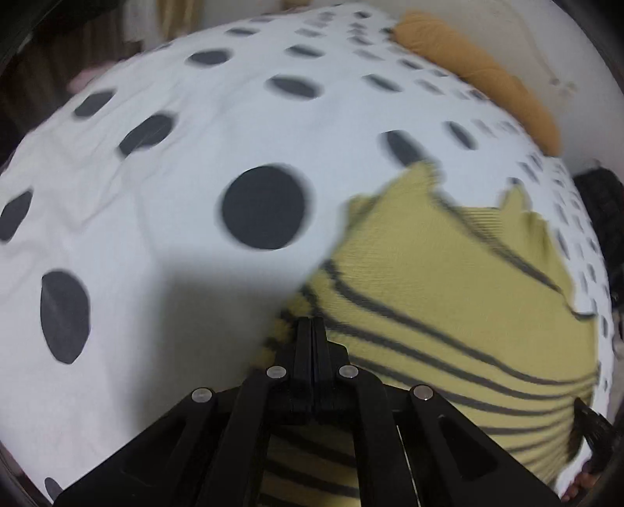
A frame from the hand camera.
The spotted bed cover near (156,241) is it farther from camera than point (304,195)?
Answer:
Nope.
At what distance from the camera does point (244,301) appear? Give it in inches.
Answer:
4.2
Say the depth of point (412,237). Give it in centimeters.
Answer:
13.7
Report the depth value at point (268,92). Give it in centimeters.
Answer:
16.9
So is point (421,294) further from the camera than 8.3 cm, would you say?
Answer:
Yep.
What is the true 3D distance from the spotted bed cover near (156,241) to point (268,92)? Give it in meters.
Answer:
0.156
